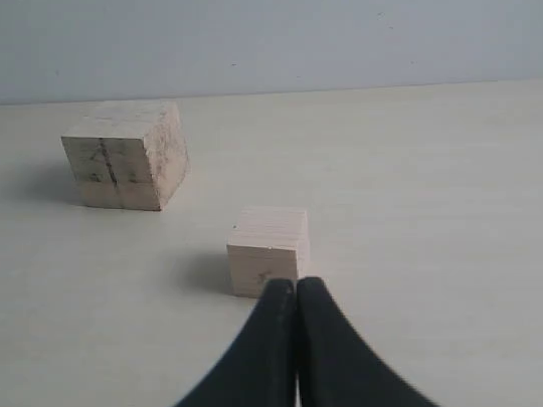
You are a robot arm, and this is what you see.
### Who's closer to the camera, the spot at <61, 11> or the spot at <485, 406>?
the spot at <485, 406>

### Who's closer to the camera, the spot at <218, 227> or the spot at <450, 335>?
the spot at <450, 335>

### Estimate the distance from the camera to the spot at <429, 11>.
24.1 inches

